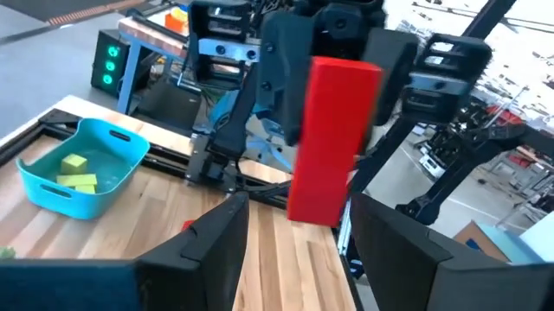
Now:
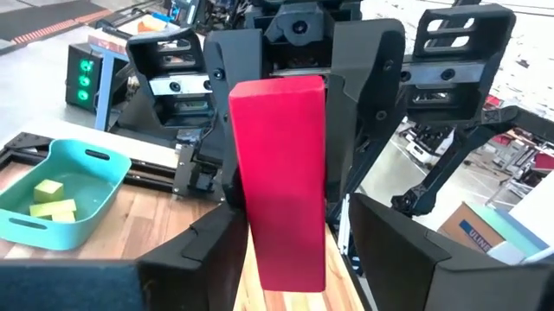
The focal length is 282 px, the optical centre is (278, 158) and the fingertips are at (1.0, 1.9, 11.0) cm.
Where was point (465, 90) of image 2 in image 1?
[449, 100]
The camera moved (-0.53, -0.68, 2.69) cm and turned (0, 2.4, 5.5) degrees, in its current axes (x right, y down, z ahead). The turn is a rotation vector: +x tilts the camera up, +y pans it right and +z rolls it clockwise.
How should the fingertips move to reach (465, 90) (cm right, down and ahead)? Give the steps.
Match in image 1: (449, 100)
Lens distortion: small
With the camera's turn undone = (449, 100) rotated by (0, -2.4, -5.5) degrees = (427, 86)
Disparity in x = 427 − 465 = -38 px
Pixels from centre = 427 − 278 = 149 px
Depth = (focal length × move right − pixels from centre × move ahead) / disparity = (282 × (-0.53) − 149 × 2.69) / (-38) = (-149.46 − 400.81) / (-38) = -550.27 / (-38) = 14.5 cm
Right of the camera = (x − centre x) × depth / focal length = (465 − 278) × 14.5 / 282 = 9.6 cm
Down from the camera = (y − centre y) × depth / focal length = (90 − 158) × 14.5 / 282 = -3.5 cm
Offset = (right, down, depth) − fingertips = (9.6, -3.5, 14.5) − (1.0, 1.9, 11.0) = (8.6, -5.4, 3.5) cm
Between the fingers? no
